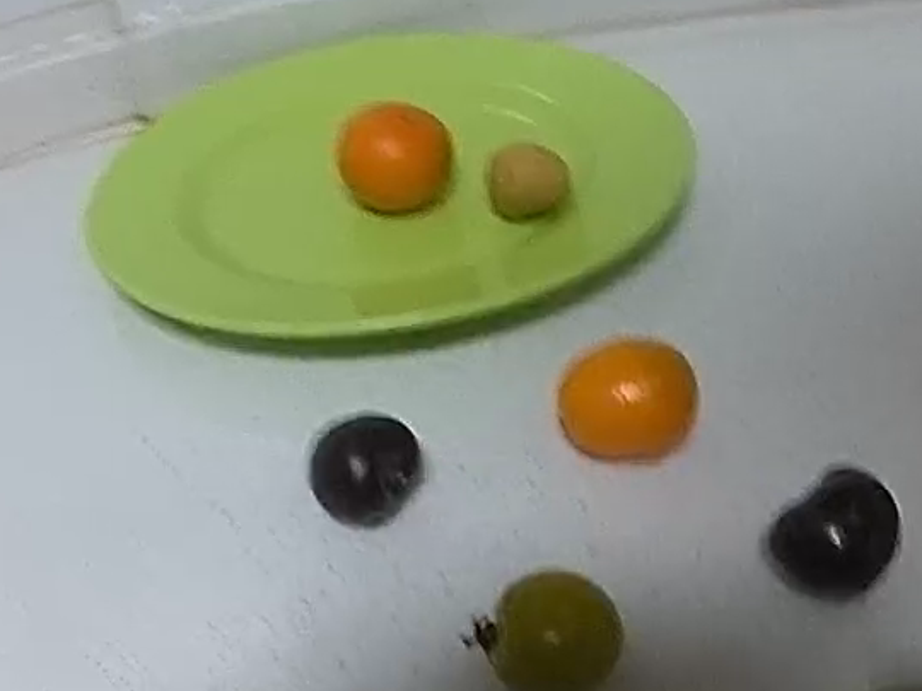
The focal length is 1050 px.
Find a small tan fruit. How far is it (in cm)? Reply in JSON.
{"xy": [530, 178], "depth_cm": 34.2}
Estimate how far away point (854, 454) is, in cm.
26.9
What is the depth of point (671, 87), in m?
0.44
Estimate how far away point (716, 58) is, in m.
0.46
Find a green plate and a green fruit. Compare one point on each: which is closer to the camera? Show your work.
Green plate: pixel (221, 243), depth: about 35.9 cm
Green fruit: pixel (557, 635), depth: about 20.9 cm
Comparison: 20.9 < 35.9
Closer: green fruit
